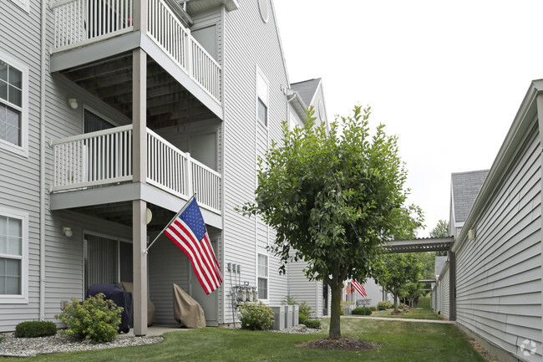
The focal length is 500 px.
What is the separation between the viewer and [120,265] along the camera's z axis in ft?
42.5

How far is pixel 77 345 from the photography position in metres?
8.45

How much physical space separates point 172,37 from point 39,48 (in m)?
2.95

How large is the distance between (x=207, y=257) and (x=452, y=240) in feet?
47.2

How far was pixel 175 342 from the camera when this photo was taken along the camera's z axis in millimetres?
9219

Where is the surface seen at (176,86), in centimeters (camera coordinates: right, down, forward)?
(-236, -235, 1238)

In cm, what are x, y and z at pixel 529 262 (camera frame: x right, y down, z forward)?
(337, 107, 648)

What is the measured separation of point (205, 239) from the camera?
10.5m

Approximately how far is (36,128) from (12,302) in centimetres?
352

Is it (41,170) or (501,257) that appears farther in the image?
(41,170)

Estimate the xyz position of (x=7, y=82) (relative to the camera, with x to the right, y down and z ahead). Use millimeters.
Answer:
(-5191, -1935, 9742)

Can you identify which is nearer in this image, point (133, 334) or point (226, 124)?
point (133, 334)

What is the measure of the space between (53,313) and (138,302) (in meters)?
2.03

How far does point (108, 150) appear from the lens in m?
10.2

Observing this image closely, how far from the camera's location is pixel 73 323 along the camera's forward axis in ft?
28.7

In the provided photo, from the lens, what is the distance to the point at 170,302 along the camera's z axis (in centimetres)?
1365

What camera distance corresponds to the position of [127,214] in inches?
470

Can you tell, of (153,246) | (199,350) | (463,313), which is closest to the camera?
(199,350)

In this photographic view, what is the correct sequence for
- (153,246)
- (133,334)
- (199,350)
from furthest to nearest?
(153,246)
(133,334)
(199,350)

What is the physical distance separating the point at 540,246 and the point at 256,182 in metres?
12.2

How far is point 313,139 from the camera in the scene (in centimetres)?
1061

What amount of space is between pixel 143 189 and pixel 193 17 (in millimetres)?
7148
